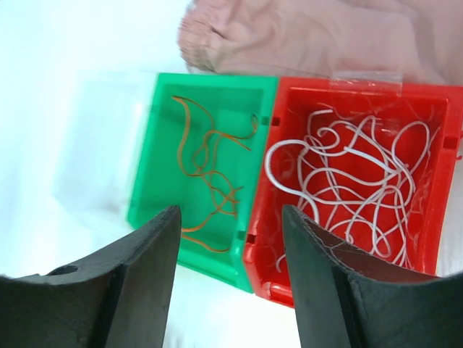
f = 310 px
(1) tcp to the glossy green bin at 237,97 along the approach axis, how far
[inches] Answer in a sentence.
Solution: The fingertips would draw level with the glossy green bin at 237,97 after a forward move of 5.7 in.
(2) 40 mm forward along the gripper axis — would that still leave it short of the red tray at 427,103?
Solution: Yes
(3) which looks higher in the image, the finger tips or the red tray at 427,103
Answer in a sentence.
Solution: The red tray at 427,103 is higher in the image.
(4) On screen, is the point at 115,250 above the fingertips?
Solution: No.
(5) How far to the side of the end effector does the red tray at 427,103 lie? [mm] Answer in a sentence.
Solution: To line the gripper up with the red tray at 427,103, it needs to move 127 mm right.
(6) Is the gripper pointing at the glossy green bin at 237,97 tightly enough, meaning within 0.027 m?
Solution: No
